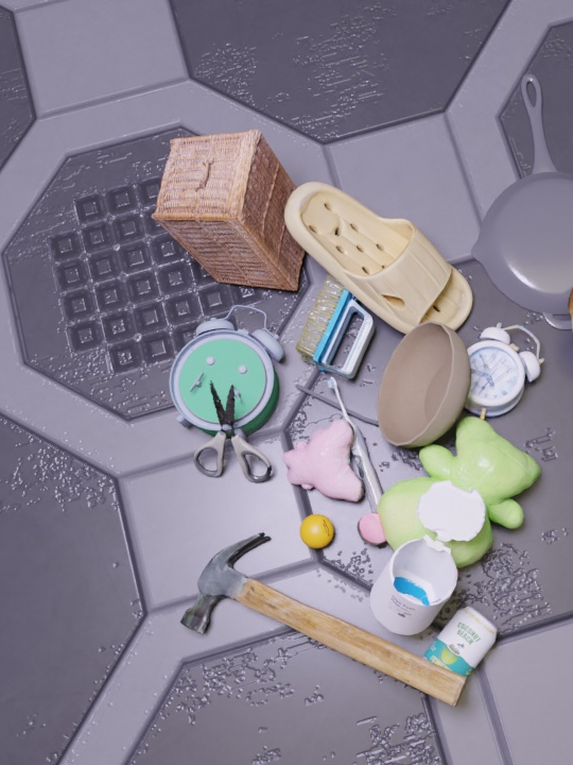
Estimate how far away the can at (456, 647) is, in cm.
110.2
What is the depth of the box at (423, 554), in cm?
104.5
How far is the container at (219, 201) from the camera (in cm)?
115.1
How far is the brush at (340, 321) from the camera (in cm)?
119.3
